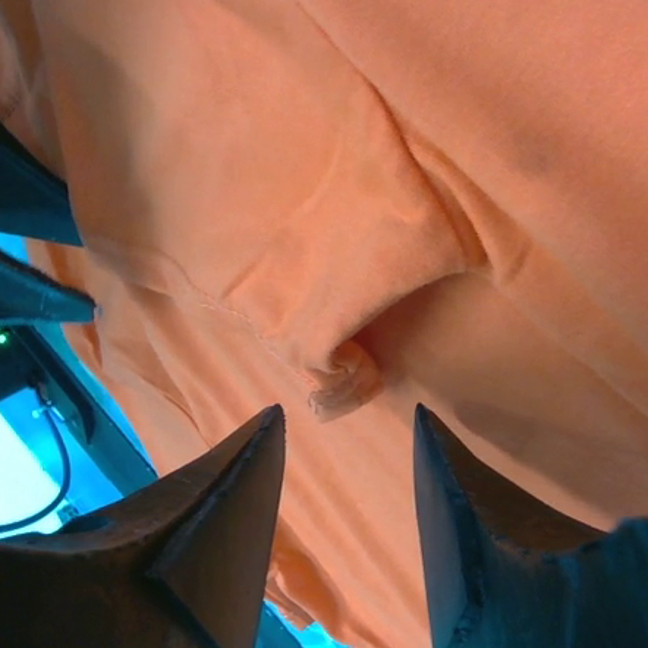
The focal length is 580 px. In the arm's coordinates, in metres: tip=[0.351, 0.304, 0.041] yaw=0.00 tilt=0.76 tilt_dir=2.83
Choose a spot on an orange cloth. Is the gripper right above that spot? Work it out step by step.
Orange cloth: pixel (534, 220)
Where the gripper would land: (407, 375)
Offset right in the image ≈ 0.030 m
Offset up in the image ≈ 0.057 m
Image right, in the arm's axes = (cos(yaw), sin(yaw)) = (cos(0.00), sin(0.00)) = (1.000, 0.000)
Image up, in the arm's axes = (-sin(yaw), cos(yaw)) = (0.000, 1.000)
Move = offset right · image right + offset up · image up = 0.030 · (1.000, 0.000) + 0.057 · (0.000, 1.000) = (0.030, 0.057) m
New position = tip + move = (0.351, 0.304) + (0.030, 0.057) = (0.381, 0.361) m
Length of the move = √(0.030² + 0.057²) = 0.064 m
Lined up (within 0.02 m)? 0.064 ≥ 0.02, so no
